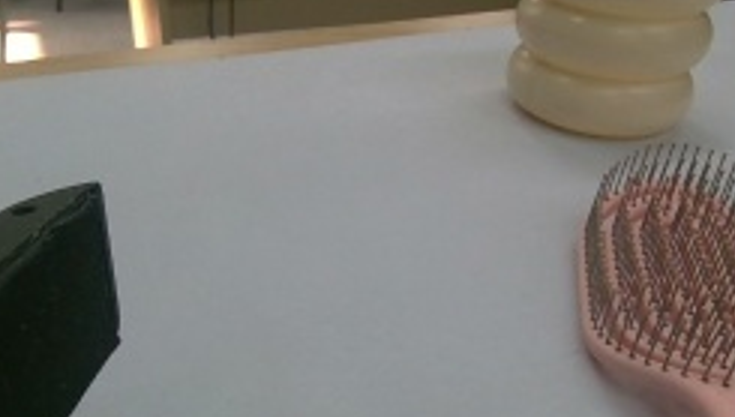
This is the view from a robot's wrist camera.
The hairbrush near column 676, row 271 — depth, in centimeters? approximately 22.5 centimeters
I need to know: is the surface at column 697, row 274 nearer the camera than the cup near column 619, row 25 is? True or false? true
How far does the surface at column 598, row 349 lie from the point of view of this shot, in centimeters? approximately 19.8 centimeters
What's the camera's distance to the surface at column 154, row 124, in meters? approximately 0.335 meters
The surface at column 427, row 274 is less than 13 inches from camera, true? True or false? true
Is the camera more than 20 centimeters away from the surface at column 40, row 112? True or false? true
